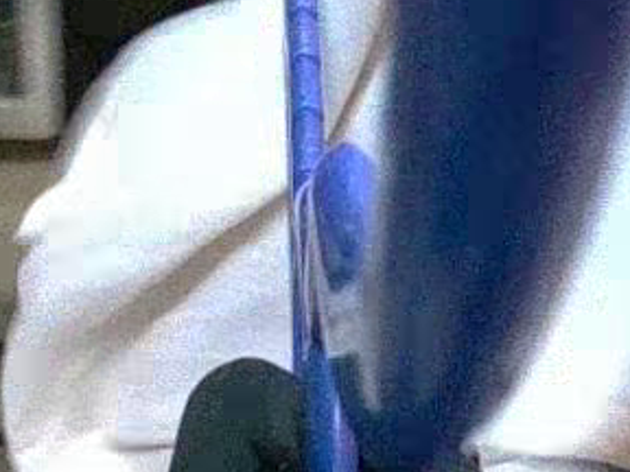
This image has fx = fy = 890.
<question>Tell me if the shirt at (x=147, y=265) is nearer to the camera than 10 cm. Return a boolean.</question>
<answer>false</answer>
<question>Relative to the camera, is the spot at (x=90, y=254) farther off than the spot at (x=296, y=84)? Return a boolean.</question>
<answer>true</answer>
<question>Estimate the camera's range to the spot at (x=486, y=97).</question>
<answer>Looks like 7.6 cm.</answer>
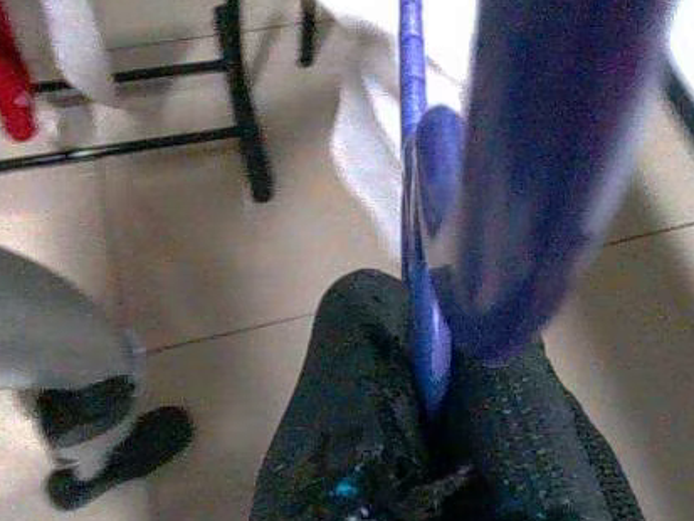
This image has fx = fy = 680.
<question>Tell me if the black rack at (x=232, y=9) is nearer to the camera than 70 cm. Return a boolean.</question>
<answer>false</answer>
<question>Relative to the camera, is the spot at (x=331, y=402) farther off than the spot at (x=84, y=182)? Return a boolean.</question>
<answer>false</answer>
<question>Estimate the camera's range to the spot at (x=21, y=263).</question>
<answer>Looks like 47.9 cm.</answer>
